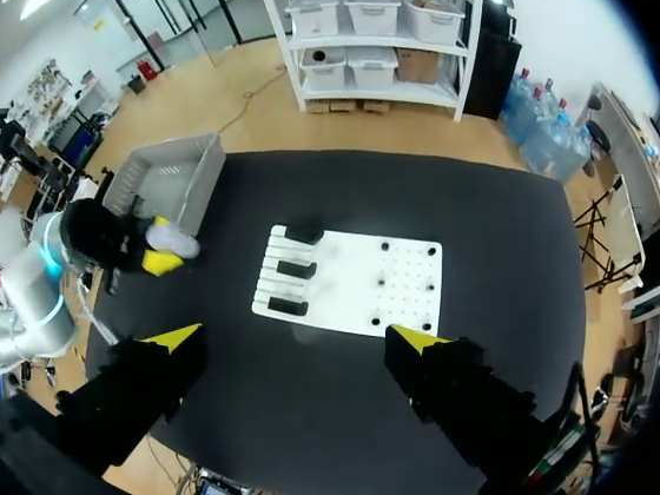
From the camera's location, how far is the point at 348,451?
28.9 cm

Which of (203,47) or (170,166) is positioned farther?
(203,47)

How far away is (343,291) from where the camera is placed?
0.383m

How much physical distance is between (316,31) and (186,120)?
1.549 metres

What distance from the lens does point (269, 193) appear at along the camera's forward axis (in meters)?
0.473

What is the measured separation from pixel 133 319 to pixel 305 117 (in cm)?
167.5

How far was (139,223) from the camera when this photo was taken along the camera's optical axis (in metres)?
0.236

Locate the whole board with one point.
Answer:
(403, 286)

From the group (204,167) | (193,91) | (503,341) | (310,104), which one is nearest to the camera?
(503,341)

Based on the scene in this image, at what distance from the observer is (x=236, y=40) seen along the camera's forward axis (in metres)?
2.361

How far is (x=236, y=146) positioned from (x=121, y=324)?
1538 millimetres

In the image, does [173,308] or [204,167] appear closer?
[173,308]

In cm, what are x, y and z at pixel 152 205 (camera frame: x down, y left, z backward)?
(-10.7, 45.2, -51.6)

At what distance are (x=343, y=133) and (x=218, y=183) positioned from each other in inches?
48.30

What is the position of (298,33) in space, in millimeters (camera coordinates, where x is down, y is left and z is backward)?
(-1270, 146, -1066)

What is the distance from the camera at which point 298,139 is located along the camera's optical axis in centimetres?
155.3

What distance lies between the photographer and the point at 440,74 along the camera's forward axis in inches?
56.92

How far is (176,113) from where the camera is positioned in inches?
77.65
